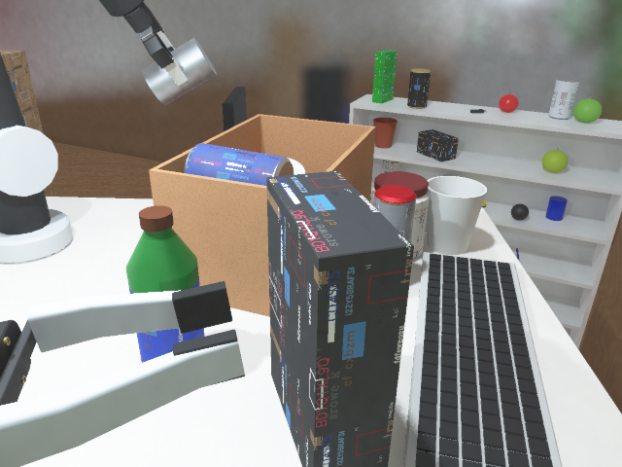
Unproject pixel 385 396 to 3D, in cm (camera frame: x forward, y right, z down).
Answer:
(38.9, 5.6, 12.3)

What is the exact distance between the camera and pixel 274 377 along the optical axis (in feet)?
1.721

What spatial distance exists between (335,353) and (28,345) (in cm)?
19.2

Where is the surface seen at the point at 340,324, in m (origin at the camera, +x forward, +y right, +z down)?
(0.346, 0.020, 0.061)

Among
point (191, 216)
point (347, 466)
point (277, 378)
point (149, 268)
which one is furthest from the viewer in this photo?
point (191, 216)

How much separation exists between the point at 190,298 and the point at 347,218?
125 mm

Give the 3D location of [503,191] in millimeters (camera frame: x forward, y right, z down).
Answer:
(1871, 701, -154)

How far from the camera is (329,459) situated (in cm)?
40.2

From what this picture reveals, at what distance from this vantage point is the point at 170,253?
47.6 cm

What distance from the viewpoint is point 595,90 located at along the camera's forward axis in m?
2.483

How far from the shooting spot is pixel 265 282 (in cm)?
61.5

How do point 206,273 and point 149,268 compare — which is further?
point 206,273

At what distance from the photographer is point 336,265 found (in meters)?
0.324

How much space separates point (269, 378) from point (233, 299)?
0.138 m

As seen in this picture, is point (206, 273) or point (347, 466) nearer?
point (347, 466)

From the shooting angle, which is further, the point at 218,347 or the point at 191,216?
the point at 191,216

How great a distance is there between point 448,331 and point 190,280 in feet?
0.975

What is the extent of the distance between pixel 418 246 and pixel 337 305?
44.2 centimetres

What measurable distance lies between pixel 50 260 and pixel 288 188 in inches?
19.59

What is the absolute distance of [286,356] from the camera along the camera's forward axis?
453 mm

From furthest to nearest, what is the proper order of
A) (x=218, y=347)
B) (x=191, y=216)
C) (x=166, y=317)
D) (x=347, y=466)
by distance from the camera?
(x=191, y=216)
(x=347, y=466)
(x=166, y=317)
(x=218, y=347)

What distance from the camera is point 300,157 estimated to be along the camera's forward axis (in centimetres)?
85.7

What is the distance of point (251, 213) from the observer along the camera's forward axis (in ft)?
1.906
